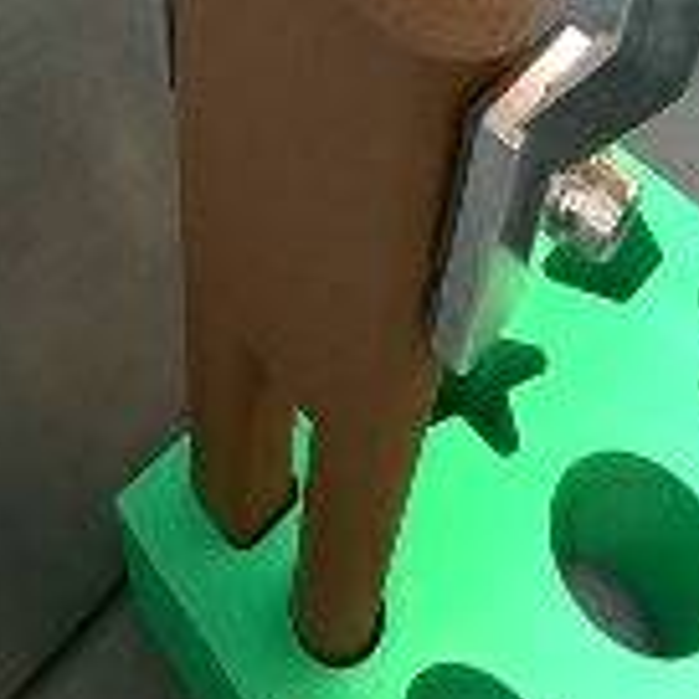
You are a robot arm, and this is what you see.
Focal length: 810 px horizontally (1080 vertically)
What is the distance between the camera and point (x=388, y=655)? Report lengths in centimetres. approximately 22.3 cm
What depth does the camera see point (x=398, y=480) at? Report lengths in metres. approximately 0.174 m
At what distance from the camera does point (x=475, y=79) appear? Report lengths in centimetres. approximately 11.1 cm
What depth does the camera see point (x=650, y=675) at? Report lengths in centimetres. approximately 22.8 cm
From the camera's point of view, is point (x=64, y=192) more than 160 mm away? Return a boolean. true
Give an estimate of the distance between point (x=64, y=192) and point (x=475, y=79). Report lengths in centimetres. approximately 18.5 cm
